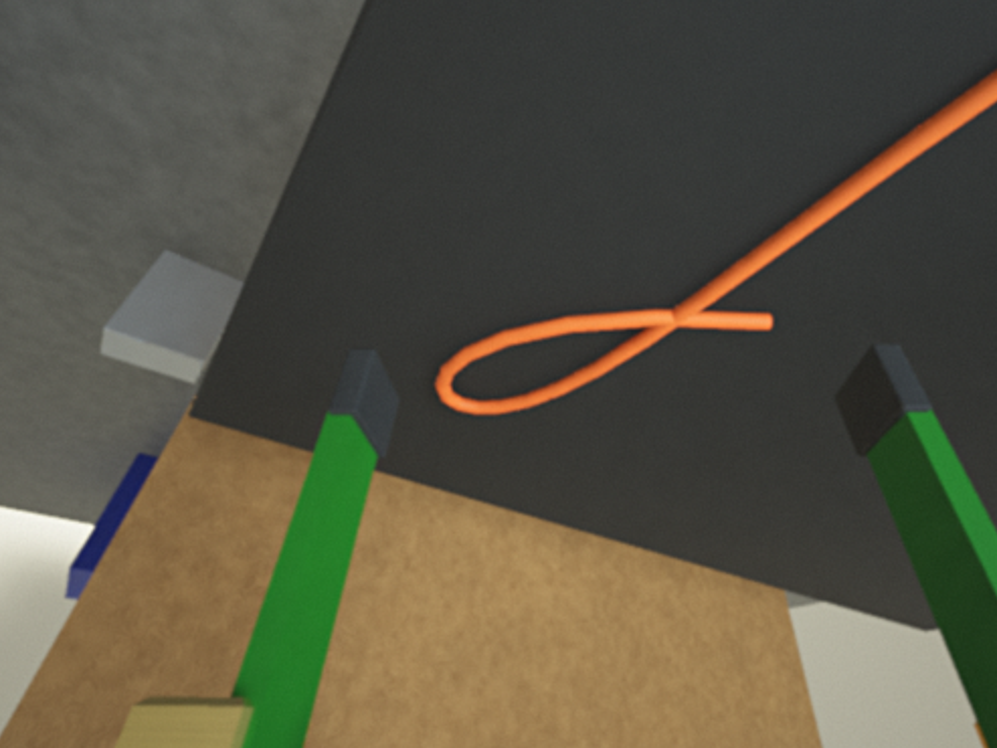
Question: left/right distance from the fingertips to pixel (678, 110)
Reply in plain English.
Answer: That's 0.8 inches to the right.

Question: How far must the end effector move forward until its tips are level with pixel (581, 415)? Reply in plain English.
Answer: Roughly 2.7 inches.

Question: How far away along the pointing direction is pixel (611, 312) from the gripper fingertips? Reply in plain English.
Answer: Close to 2.7 inches.

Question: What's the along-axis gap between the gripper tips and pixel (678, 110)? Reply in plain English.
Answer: Pixel (678, 110): 2.8 inches.

